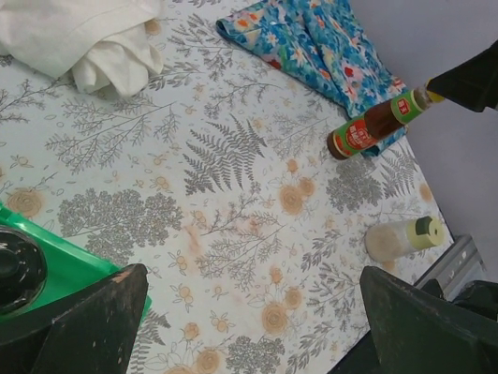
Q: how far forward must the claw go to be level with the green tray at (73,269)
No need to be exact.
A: The green tray at (73,269) is 3 inches ahead.
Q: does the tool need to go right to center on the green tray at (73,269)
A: nope
